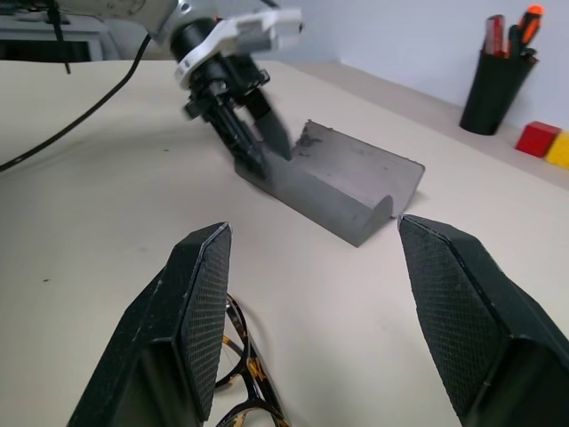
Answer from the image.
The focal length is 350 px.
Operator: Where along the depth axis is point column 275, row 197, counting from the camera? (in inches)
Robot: It's about 12.9 in away.
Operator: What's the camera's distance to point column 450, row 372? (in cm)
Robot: 7.3 cm, roughly.
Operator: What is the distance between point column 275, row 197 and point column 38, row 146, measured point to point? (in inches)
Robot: About 9.5 in.
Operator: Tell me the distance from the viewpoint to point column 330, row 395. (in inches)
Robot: Point column 330, row 395 sits about 6.9 in away.
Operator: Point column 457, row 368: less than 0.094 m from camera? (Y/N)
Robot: Y
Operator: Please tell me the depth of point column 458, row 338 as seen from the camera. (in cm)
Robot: About 7.0 cm.
